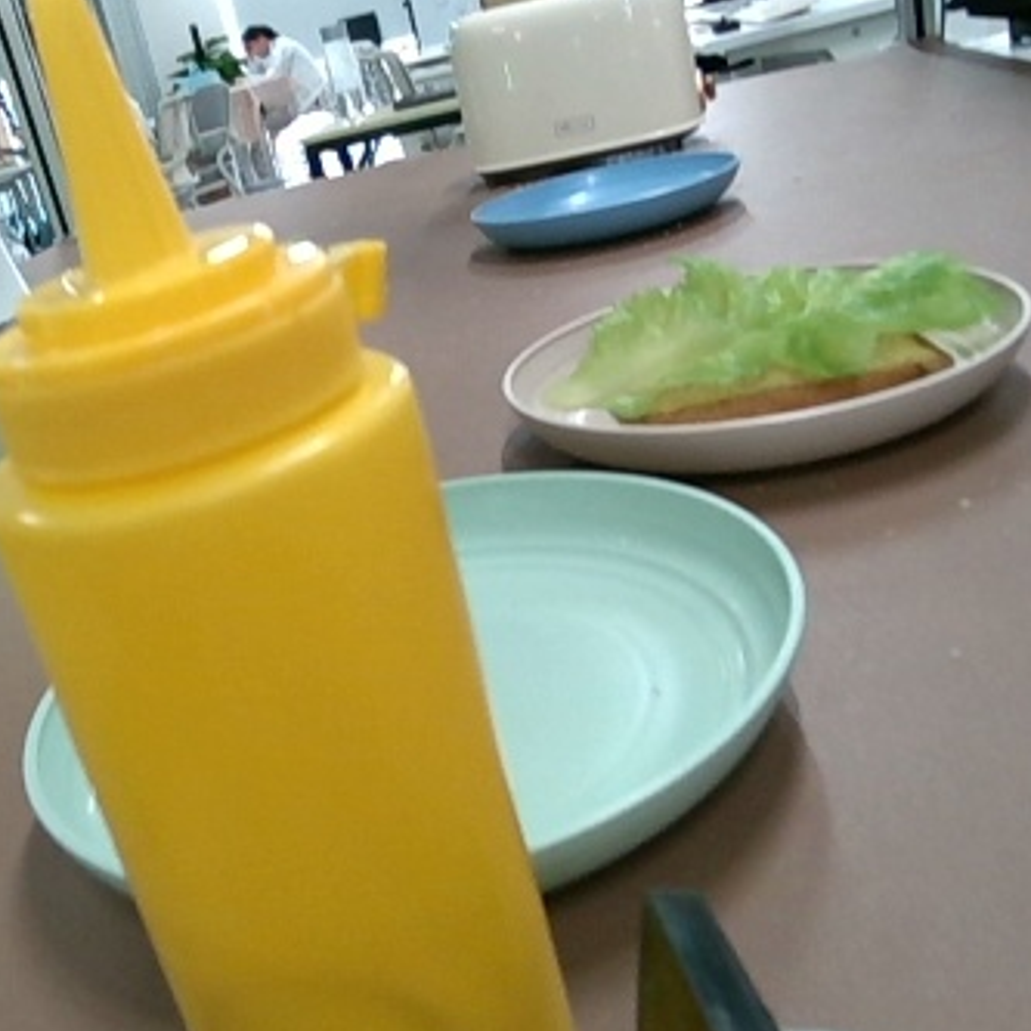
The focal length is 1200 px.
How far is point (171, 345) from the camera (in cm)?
10.4
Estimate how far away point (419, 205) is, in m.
1.188
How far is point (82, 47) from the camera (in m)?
0.111
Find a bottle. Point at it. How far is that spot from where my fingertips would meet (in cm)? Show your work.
Where the fingertips would meet: at (300, 915), depth ≈ 16.4 cm
Bottle: at (311, 753), depth ≈ 11.4 cm
Forward = object depth − fingertip depth = 11.4 − 16.4 = -5.0 cm
Right of the fingertips ≈ 0.4 cm
Down from the fingertips ≈ -3.4 cm
Distance = √(forward² + right² + down²) = √((-5.0)² + 0.4² + (-3.4)²) = 6.1 cm
